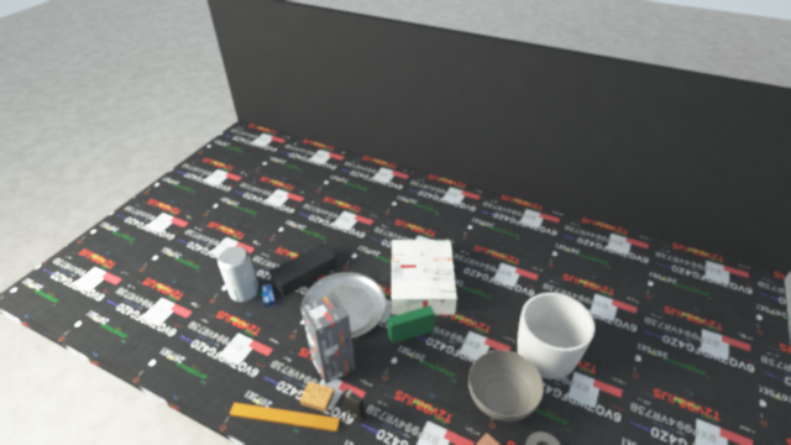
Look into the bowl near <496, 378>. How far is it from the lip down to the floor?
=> 5 centimeters
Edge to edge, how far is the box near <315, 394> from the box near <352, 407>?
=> 4 centimeters
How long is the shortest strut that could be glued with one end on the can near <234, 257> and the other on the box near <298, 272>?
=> 3 centimeters
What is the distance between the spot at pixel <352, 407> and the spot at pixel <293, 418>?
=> 12 centimeters
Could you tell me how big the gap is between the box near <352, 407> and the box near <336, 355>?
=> 7 centimeters
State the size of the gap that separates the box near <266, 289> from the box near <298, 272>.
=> 1 centimeter
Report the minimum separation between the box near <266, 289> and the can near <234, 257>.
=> 1 centimeter
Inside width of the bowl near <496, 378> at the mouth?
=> 13 centimeters
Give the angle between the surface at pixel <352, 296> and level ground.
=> 0°
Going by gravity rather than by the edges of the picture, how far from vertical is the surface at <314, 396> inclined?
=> 89°
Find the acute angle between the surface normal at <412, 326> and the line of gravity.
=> 89°
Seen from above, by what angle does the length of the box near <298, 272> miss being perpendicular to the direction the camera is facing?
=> 38°
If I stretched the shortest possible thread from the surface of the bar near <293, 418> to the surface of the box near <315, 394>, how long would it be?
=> 1 centimeter
